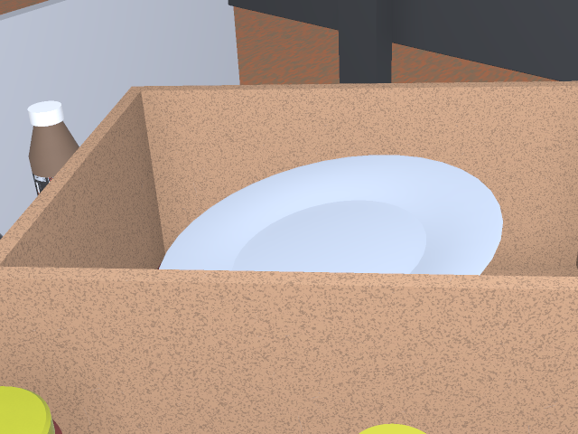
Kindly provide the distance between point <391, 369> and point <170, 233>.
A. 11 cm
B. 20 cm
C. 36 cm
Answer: C
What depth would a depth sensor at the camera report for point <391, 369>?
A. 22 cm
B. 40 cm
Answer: B
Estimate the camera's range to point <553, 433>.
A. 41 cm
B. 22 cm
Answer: A
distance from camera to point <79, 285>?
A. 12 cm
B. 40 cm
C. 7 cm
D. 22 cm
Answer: B
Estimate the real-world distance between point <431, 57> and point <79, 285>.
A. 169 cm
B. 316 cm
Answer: B
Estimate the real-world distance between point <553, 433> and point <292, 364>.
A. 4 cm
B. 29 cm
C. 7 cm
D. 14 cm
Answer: D
